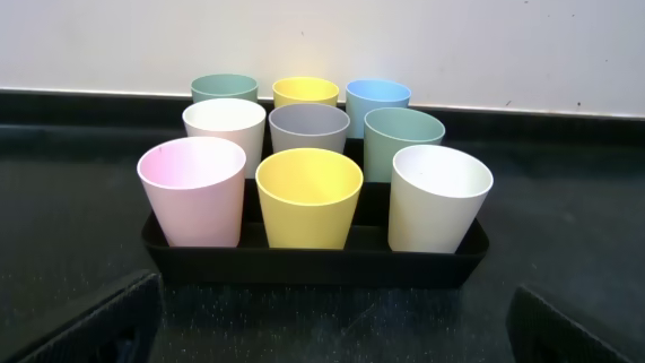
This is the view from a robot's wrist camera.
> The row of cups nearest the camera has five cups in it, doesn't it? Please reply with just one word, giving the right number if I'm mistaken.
Three
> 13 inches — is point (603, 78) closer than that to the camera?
No
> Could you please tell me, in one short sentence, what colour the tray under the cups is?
The tray is black.
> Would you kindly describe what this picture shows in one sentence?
Nine cups in various pastel colours are arranged in three rows in a black tray on a dark surface, with a pale wall behind and dark gripper parts at the lower edges.
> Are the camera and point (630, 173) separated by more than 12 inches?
Yes
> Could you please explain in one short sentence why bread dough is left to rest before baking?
Resting lets the yeast produce gas, which makes the dough rise.
